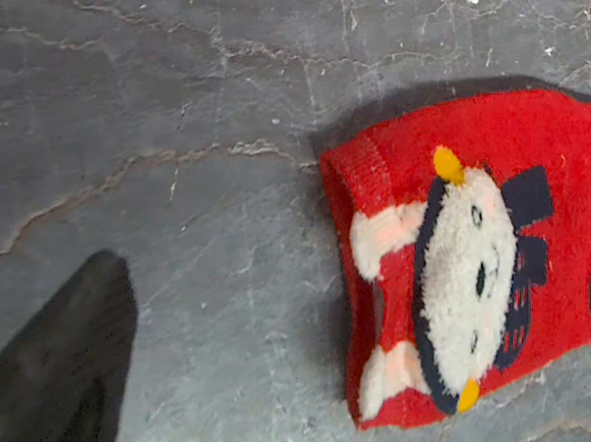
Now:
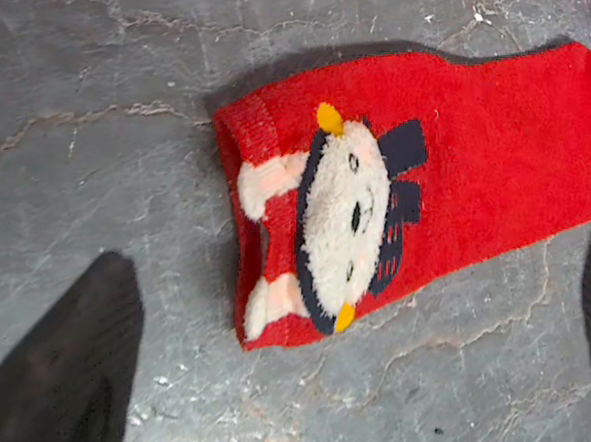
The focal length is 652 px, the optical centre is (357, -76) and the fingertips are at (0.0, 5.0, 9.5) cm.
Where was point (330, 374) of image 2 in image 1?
out of view
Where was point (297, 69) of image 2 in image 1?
[409, 106]
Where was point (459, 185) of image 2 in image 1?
[590, 242]
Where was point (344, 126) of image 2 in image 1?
[464, 173]
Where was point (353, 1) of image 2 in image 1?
[466, 31]
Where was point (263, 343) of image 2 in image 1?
[379, 422]
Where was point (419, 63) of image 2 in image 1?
[541, 101]
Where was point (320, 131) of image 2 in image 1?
[438, 178]
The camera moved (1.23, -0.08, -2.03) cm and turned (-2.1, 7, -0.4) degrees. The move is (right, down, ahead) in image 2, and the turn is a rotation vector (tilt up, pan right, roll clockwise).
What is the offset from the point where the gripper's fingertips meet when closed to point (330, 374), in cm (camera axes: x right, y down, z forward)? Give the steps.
In image 1: out of view, so can't triangulate
Depth ~ 22.9 cm
Right of the camera ~ -1.0 cm
Down from the camera ~ 14.9 cm
Offset = (right, down, depth) - fingertips = (-1.0, 14.9, 22.9) - (0.0, 5.0, 9.5) = (-1.0, 9.9, 13.4) cm
Between the fingers? no
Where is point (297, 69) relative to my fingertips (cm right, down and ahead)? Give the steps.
In image 1: (409, 106)
Lens distortion: small
With the camera's turn undone = (409, 106) rotated by (2.1, -7, 0.4) degrees = (328, 80)
Shift in x = 328 - 297 = 31 px
Pixels from centre = 328 - 357 = -29 px
Depth = (focal length * move right - pixels from centre * move ahead) / shift = (652 * 1.23 - (-29) * (-2.03)) / 31 = (801.96 - 58.87) / 31 = 743.09 / 31 = 24.0 cm
Right of the camera ~ -2.2 cm
Down from the camera ~ 5.0 cm
Offset = (right, down, depth) - fingertips = (-2.2, 5.0, 24.0) - (0.0, 5.0, 9.5) = (-2.2, 0.0, 14.5) cm
Between the fingers? no
